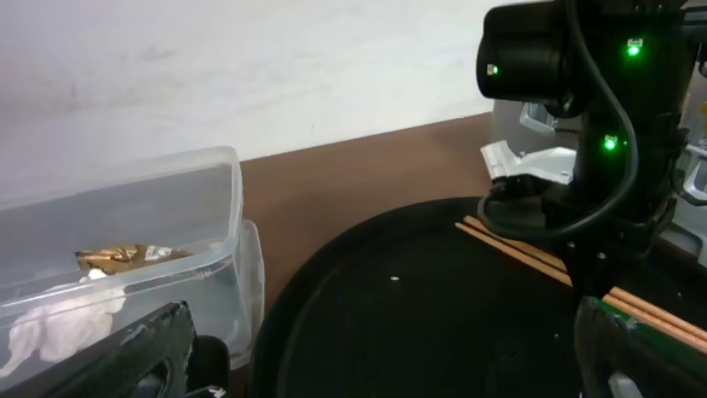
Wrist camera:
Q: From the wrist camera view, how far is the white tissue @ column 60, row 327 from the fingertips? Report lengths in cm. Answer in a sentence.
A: The white tissue @ column 60, row 327 sits 32.2 centimetres from the gripper's fingertips.
